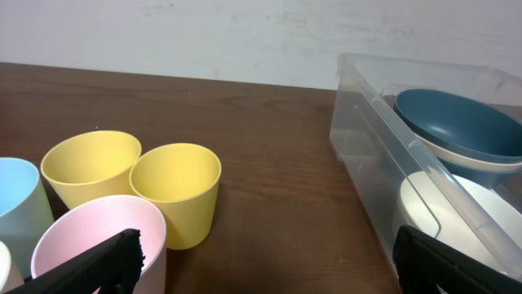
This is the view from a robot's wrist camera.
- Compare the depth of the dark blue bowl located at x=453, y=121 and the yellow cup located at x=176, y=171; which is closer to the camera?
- The yellow cup.
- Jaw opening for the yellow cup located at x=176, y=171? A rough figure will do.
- About 6 centimeters.
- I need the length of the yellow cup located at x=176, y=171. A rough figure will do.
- About 9 centimeters.
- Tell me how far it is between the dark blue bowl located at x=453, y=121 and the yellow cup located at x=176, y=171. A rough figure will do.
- About 41 centimeters.
